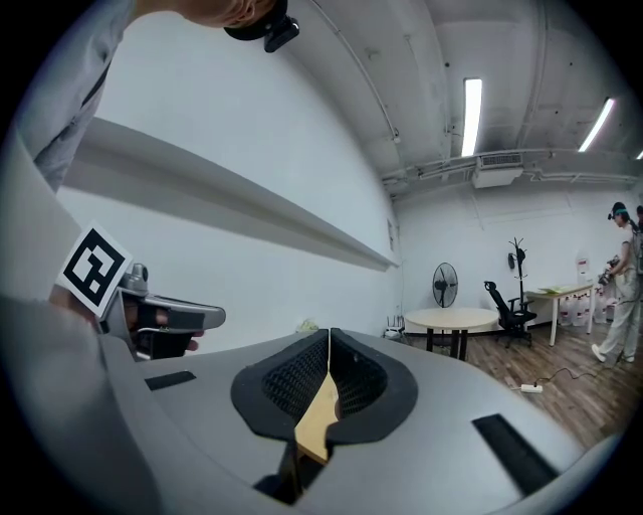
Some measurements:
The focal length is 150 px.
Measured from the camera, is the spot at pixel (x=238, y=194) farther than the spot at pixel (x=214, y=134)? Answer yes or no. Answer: Yes.
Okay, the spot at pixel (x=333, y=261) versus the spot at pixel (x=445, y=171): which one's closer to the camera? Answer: The spot at pixel (x=333, y=261).
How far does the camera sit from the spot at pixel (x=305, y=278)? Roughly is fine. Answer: 88cm.
